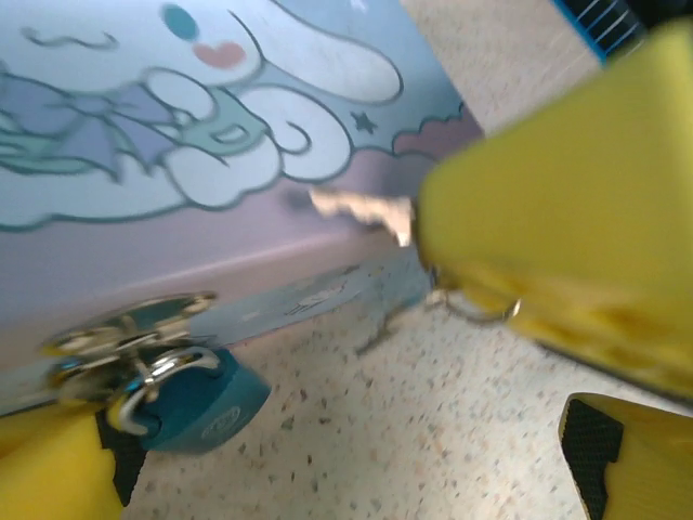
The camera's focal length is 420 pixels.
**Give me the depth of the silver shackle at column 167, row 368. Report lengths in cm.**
7.8 cm

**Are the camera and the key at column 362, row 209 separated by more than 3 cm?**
yes

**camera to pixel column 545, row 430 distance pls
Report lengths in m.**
0.170 m

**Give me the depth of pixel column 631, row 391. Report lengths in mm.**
208 mm

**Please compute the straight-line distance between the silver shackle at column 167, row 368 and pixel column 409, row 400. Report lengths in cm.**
9.3 cm

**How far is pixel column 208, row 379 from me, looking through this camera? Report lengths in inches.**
3.5 in

